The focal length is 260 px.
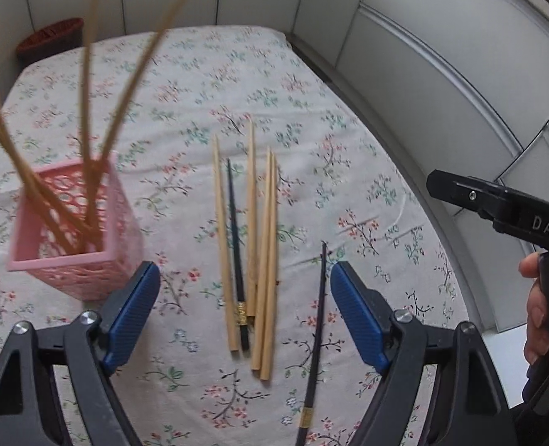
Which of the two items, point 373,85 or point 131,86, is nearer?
point 131,86

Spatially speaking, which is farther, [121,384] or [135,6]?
[135,6]

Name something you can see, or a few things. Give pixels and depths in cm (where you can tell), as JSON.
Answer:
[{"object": "floral tablecloth", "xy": [297, 82], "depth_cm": 38.0}, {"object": "red bin", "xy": [52, 36]}, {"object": "pink lattice basket", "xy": [65, 269], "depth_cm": 10.4}, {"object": "black chopstick", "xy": [236, 252], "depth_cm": 22.8}]

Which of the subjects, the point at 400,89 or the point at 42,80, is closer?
the point at 42,80

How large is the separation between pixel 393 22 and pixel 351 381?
2.983ft

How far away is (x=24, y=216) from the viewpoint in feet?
0.337

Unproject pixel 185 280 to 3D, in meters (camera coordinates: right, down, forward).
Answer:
(-0.075, 0.050, 0.206)

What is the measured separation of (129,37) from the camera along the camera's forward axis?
14.05 inches

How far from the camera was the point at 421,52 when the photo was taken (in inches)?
21.18

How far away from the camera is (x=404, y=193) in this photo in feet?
1.024

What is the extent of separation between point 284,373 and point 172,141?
0.884 feet

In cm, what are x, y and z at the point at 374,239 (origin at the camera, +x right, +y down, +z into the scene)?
(11.0, 2.0, 26.7)

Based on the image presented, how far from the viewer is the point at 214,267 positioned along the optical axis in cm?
21.9

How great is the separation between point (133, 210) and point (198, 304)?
0.368ft

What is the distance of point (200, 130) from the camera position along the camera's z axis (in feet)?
0.944

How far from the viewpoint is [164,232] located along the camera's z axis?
0.726 feet

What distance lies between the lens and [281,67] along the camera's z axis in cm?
39.3

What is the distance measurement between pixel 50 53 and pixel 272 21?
0.974 m
